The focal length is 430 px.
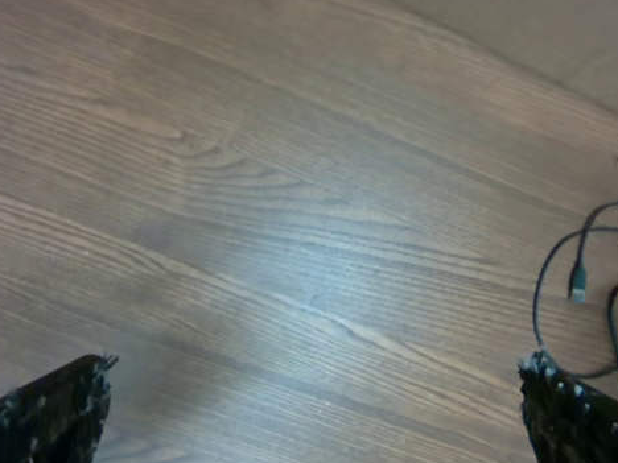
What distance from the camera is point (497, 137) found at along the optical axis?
1.673ft

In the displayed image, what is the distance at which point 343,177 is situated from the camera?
1.525 feet

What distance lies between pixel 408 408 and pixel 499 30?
1.450ft

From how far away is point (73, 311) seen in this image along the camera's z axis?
15.51 inches

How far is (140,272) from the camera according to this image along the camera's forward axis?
1.346 feet

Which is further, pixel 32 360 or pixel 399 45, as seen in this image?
pixel 399 45

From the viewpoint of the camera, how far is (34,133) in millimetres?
412

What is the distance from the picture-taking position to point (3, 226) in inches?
15.53

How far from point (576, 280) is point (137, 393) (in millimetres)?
491

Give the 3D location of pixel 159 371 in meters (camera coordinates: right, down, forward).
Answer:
(-0.138, 0.129, 0.400)

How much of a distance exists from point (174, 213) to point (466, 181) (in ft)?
1.06

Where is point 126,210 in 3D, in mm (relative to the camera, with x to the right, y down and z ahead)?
(-175, -20, 416)

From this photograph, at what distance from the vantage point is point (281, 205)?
0.45 m

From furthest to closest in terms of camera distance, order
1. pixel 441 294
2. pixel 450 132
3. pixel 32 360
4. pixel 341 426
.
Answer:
pixel 450 132 → pixel 441 294 → pixel 341 426 → pixel 32 360

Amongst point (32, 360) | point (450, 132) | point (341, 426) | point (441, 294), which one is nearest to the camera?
point (32, 360)

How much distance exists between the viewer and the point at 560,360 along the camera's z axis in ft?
1.57

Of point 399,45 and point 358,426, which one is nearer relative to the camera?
point 358,426

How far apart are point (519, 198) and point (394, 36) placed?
244 millimetres

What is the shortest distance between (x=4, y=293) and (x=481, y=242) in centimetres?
47.9

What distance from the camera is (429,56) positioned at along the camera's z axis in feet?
1.67

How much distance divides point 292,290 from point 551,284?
0.31 meters

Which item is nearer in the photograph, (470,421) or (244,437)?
(244,437)

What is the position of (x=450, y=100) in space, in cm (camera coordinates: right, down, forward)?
(17.0, -15.6, 50.6)
